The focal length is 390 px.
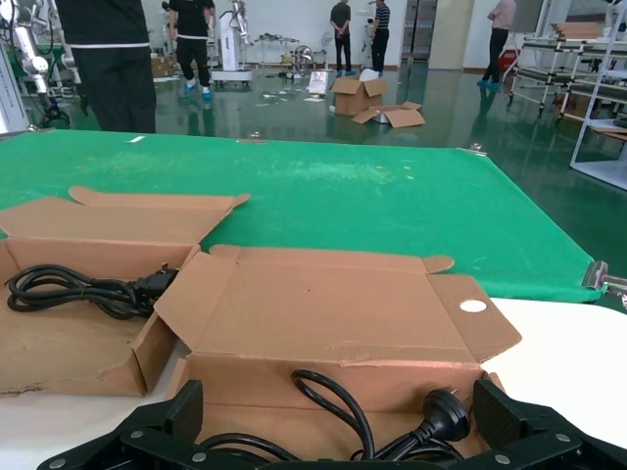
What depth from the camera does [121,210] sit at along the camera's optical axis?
60.0cm

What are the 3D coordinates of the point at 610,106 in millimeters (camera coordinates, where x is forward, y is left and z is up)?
(2973, -2316, 1024)

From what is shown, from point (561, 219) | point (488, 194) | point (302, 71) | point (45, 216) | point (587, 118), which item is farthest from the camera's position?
point (302, 71)

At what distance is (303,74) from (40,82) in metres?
4.515

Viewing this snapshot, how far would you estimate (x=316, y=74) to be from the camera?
484.2 cm

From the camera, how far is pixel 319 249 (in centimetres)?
51.9

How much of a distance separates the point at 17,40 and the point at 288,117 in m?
2.262

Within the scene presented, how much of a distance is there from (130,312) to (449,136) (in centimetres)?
333.2

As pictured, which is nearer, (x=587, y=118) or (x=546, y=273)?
(x=546, y=273)

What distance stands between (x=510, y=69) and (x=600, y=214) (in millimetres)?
3821

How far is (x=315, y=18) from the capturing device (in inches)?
240.68

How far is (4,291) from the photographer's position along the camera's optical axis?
444 mm

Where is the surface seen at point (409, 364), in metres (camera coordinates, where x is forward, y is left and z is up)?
(0.304, -0.074, -0.102)

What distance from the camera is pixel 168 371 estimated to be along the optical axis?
354 millimetres

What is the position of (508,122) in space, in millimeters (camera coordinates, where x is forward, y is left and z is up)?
(3731, -1896, 1116)

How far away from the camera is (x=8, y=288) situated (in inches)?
17.68

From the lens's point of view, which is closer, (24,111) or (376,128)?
(24,111)

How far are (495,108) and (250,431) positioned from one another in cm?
478.4

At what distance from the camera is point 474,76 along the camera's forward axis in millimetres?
6197

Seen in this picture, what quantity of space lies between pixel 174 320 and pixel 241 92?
524.1 cm

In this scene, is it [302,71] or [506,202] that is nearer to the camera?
[506,202]

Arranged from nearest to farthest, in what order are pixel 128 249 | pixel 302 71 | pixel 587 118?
pixel 128 249 → pixel 587 118 → pixel 302 71

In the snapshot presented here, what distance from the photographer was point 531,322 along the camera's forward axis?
0.421 m
